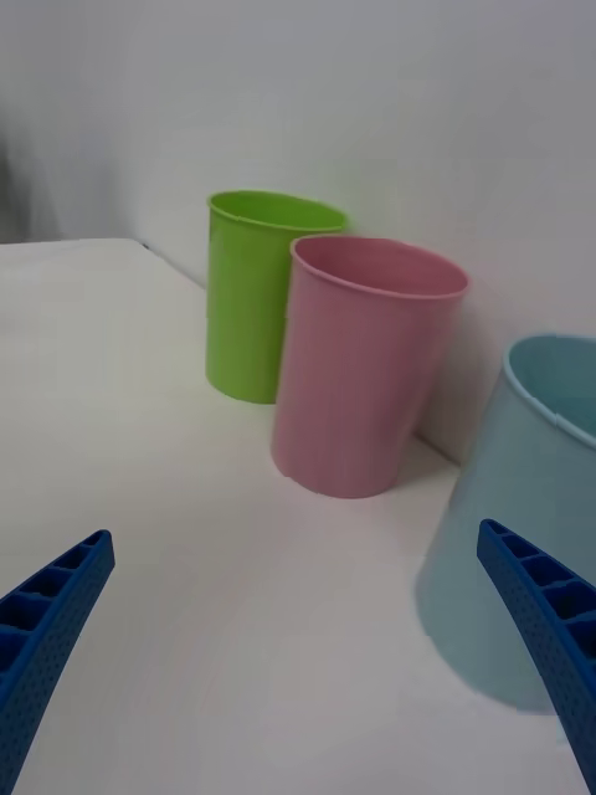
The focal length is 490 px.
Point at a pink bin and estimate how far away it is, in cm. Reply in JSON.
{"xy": [363, 340], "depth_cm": 39.8}
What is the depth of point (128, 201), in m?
1.074
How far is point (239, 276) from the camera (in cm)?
53.1
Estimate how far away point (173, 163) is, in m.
0.883
